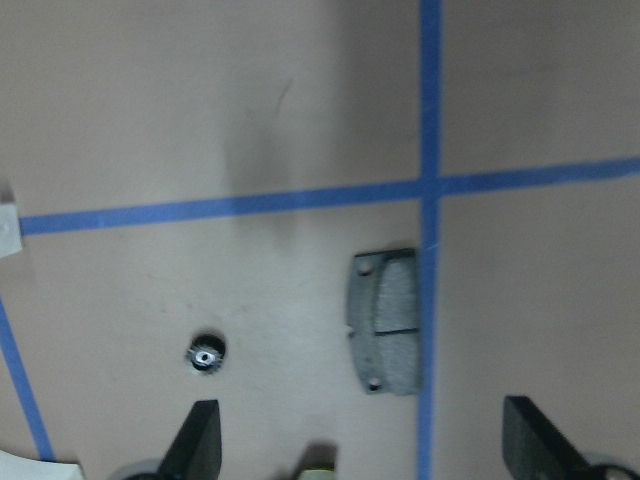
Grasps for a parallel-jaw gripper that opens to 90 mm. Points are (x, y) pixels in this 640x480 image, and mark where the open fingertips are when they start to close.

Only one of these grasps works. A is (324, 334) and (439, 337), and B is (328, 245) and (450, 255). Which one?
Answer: A

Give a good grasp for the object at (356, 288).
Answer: [[334, 330], [434, 327]]

